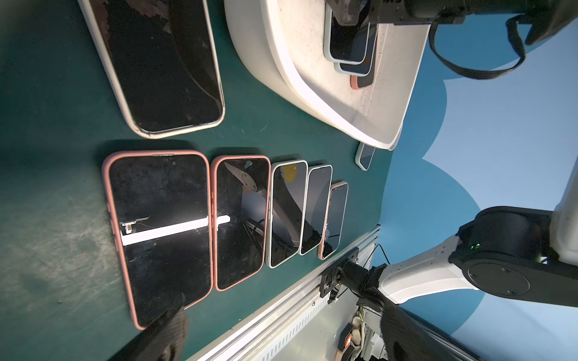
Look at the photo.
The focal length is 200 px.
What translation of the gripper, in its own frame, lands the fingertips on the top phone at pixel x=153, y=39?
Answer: 87 millimeters left / 114 millimeters up / 102 millimeters forward
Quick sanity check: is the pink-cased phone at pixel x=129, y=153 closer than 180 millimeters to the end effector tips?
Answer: yes
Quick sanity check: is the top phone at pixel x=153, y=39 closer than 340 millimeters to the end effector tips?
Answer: yes
